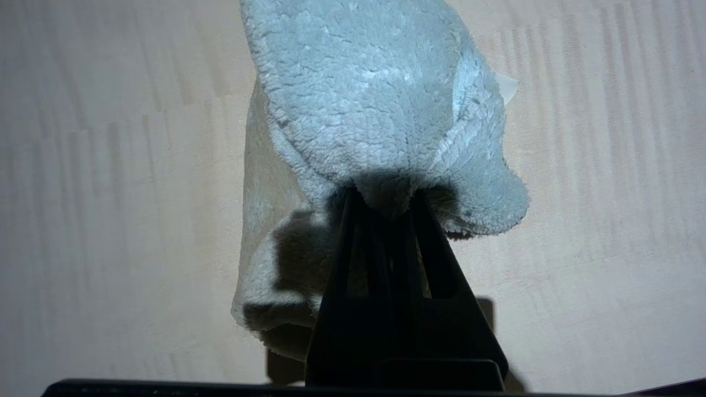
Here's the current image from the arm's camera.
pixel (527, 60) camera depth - 19.4 centimeters
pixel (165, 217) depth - 19.3 centimeters
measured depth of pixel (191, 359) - 18.9 centimeters
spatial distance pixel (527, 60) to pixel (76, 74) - 24.9 centimeters
